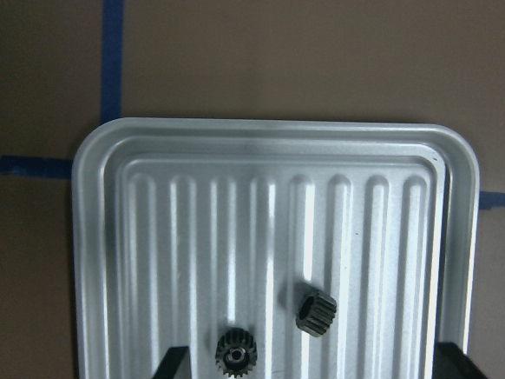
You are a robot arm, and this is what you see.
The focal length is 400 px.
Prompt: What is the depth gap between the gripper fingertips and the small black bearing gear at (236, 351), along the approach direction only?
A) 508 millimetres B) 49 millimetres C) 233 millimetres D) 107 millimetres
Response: B

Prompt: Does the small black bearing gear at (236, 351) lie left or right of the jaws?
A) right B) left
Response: B

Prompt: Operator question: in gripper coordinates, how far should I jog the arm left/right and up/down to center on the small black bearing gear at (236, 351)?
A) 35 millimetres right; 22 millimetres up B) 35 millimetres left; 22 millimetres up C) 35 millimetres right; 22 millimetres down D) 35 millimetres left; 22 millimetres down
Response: D

